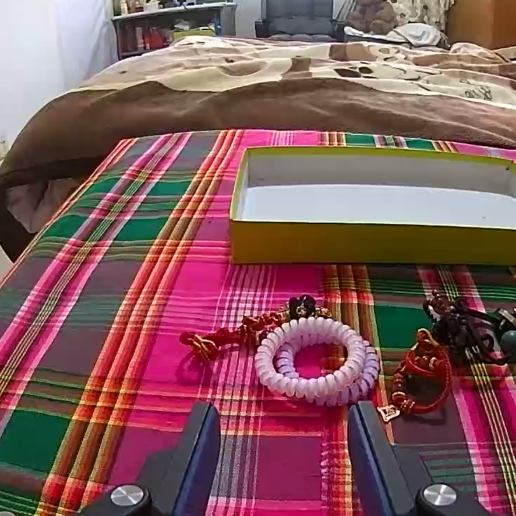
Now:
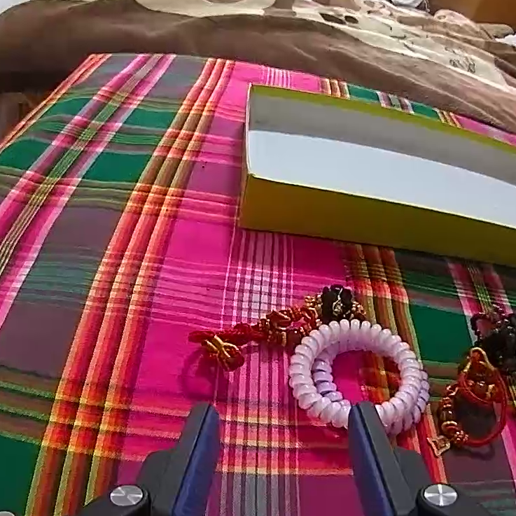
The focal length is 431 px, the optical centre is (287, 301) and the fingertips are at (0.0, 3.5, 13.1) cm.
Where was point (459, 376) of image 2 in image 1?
[407, 354]
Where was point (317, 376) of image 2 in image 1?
[279, 362]
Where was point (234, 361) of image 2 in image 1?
[212, 353]
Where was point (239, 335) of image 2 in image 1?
[220, 336]
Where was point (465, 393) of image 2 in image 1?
[410, 367]
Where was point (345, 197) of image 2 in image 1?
[323, 226]
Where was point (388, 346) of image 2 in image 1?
[339, 334]
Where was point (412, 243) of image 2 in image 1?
[382, 257]
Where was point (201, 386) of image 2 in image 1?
[191, 376]
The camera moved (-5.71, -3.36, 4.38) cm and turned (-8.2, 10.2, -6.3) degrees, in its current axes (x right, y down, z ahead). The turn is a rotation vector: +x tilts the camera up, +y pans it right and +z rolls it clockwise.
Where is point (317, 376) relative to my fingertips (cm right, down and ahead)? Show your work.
Same point in image 1: (279, 362)
Lens distortion: small
Without the rotation = (279, 362) rotated by (8.2, -10.2, 6.3) degrees = (198, 295)
Shift in x = 198 - 317 = -119 px
Pixels from centre = 198 - 287 = -89 px
Depth = (focal length · move right - pixels from centre · move ahead) / shift = (431 · (-5.71) - (-89) · 4.38) / (-119) = (-2461.01 - (-389.82)) / (-119) = -2071.19 / (-119) = 17.4 cm
Right of the camera = (x - centre x) · depth / focal length = (317 - 287) · 17.4 / 431 = 1.2 cm
Down from the camera = (y - centre y) · depth / focal length = (376 - 301) · 17.4 / 431 = 3.0 cm
Offset = (right, down, depth) - fingertips = (1.2, 3.0, 17.4) - (0.0, 3.5, 13.1) = (1.2, -0.5, 4.3) cm
If I closed now, would that point be between the fingertips? no
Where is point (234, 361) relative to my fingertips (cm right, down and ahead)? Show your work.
Same point in image 1: (212, 353)
Lens distortion: small
Without the rotation = (212, 353) rotated by (8.2, -10.2, 6.3) degrees = (128, 279)
Shift in x = 128 - 234 = -106 px
Pixels from centre = 128 - 287 = -159 px
Depth = (focal length · move right - pixels from centre · move ahead) / shift = (431 · (-5.71) - (-159) · 4.38) / (-106) = (-2461.01 - (-696.42)) / (-106) = -1764.59 / (-106) = 16.6 cm
Right of the camera = (x - centre x) · depth / focal length = (234 - 287) · 16.6 / 431 = -2.0 cm
Down from the camera = (y - centre y) · depth / focal length = (361 - 301) · 16.6 / 431 = 2.3 cm
Offset = (right, down, depth) - fingertips = (-2.0, 2.3, 16.6) - (0.0, 3.5, 13.1) = (-2.0, -1.2, 3.5) cm
If I closed now, would that point be between the fingertips? no
